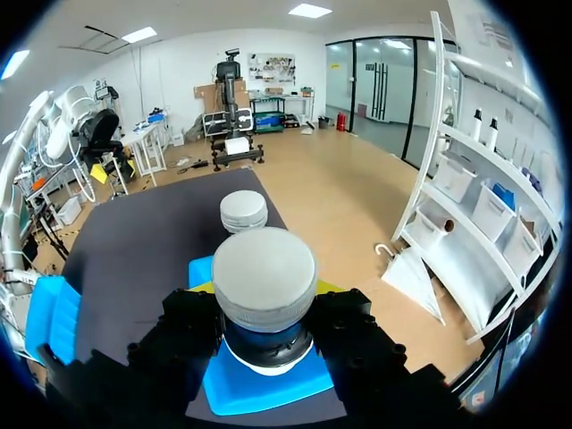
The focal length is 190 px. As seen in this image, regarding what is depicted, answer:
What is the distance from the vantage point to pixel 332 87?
146.66 inches

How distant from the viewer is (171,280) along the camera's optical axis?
30.6cm

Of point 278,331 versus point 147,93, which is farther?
point 147,93

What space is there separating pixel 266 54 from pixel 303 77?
3.427ft

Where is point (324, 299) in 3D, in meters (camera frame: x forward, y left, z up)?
(0.079, -0.023, -0.042)

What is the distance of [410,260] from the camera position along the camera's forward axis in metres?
1.030

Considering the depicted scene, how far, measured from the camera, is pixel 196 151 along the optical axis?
299.6 cm

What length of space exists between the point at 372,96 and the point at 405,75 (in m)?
0.931

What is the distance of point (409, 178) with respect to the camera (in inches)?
87.90

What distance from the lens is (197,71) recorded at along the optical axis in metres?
2.884

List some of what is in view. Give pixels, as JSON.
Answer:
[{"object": "grey cap", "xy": [264, 276]}]

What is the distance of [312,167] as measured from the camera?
241.5cm

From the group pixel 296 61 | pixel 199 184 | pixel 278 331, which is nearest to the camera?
pixel 278 331

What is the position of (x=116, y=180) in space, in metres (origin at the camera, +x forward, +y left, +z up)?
(2.181, 2.510, 0.462)

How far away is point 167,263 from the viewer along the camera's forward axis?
337mm

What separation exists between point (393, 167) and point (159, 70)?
15.685ft

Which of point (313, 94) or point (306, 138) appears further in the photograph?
point (313, 94)

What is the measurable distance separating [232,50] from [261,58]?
1.988 m
